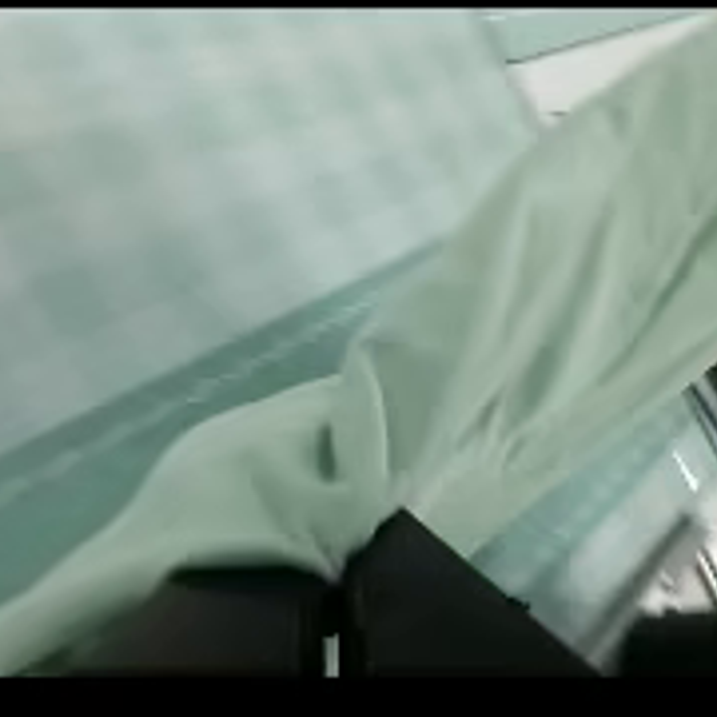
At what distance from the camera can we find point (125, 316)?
0.555 meters

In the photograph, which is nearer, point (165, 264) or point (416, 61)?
point (165, 264)

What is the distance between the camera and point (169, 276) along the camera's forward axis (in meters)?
0.585

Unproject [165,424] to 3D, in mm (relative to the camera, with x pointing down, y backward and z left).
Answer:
(38, -547, 110)

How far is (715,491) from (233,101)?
561mm

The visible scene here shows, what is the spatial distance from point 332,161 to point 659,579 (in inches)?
16.98

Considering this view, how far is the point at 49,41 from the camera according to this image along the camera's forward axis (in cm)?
59.7

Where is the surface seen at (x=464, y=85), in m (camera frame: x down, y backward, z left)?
(-0.242, -0.848, -0.093)

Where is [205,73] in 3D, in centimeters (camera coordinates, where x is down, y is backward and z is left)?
(-19.9, -66.6, 10.7)

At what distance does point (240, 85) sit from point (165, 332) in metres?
0.215

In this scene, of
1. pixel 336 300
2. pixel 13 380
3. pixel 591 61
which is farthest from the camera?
pixel 591 61

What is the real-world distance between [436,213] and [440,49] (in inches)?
6.95

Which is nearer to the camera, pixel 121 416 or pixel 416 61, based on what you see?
pixel 121 416

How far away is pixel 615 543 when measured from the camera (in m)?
0.768

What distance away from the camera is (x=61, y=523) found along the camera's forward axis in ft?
1.593

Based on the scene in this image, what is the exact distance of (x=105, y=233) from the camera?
56.7 centimetres

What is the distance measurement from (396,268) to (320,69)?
16.6 centimetres

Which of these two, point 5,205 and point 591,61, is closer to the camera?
point 5,205

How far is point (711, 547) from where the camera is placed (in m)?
0.857

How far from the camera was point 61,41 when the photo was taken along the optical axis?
1.976 ft

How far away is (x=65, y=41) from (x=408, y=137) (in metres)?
0.283

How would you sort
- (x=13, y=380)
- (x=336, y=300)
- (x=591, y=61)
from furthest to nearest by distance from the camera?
(x=591, y=61), (x=336, y=300), (x=13, y=380)

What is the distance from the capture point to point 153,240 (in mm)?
588
